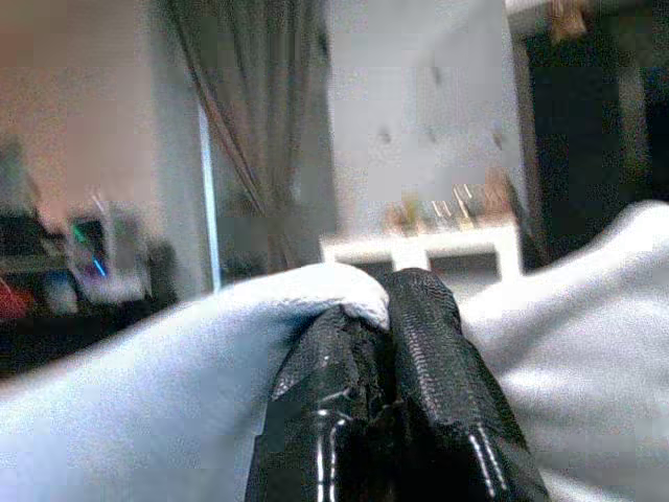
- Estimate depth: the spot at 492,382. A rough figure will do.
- 6cm
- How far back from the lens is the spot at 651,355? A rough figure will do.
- 9cm
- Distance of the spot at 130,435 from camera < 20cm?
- Yes
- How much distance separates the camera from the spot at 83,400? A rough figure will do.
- 8cm
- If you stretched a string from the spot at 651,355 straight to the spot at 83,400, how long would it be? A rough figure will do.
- 12cm
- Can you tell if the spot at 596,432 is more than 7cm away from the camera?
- Yes
